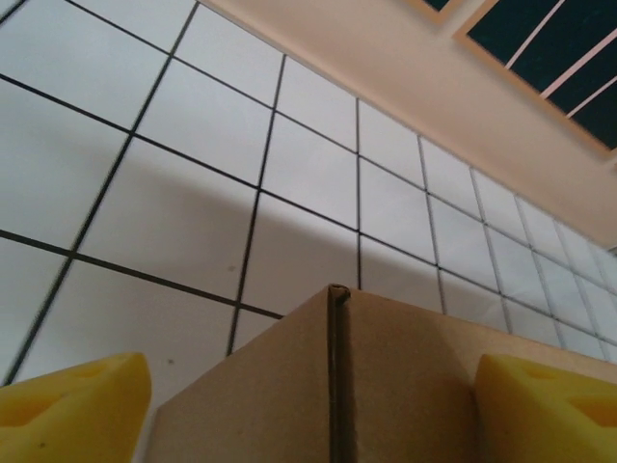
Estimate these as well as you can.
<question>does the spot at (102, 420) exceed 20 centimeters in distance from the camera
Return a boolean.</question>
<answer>False</answer>
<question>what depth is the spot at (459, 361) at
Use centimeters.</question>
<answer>Around 9.3 centimeters</answer>
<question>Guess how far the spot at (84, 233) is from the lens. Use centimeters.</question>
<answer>Around 21.8 centimeters</answer>
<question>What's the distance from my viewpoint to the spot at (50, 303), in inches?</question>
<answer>Around 7.6 inches</answer>
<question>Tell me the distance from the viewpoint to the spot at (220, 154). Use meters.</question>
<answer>Around 0.301 meters</answer>
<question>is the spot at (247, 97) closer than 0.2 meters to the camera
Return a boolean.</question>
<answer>False</answer>
